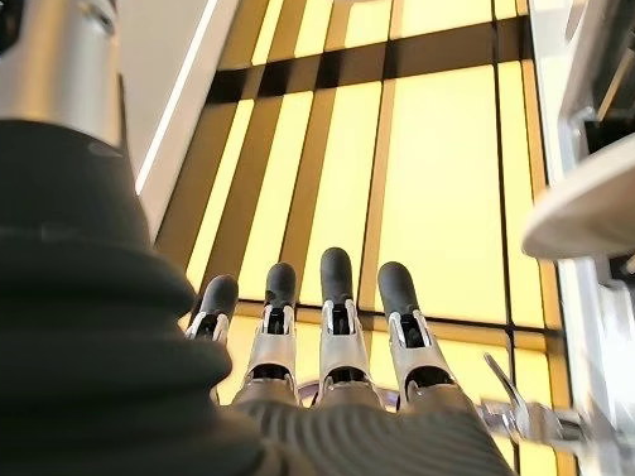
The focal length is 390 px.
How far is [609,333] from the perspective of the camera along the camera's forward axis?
49.8cm

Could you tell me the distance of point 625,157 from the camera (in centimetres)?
24.7

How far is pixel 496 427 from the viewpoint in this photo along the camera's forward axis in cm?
51.9

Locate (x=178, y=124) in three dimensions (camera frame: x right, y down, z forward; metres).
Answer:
(-0.344, -0.282, 0.945)

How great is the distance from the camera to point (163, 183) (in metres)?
0.912

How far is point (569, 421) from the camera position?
506mm

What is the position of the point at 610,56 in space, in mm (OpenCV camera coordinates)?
(336, -211, 470)

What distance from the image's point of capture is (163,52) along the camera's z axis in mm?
894

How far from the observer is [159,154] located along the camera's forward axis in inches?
35.40

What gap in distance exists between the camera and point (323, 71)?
100.4 cm

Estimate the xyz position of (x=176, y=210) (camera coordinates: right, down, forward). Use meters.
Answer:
(-0.344, -0.069, 0.941)

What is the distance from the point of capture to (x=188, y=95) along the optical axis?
0.973 meters
